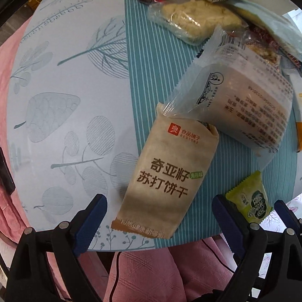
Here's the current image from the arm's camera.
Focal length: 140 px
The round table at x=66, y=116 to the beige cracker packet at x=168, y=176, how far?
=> 4.7 inches.
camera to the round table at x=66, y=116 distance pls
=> 5.0 inches.
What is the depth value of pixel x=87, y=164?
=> 5.1 inches.
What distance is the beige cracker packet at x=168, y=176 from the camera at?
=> 4.6 inches.
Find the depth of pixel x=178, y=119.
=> 4.5 inches.
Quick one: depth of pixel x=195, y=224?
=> 5.4 inches.
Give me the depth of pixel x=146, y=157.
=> 4.6 inches.
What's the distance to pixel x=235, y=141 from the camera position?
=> 5.1 inches.
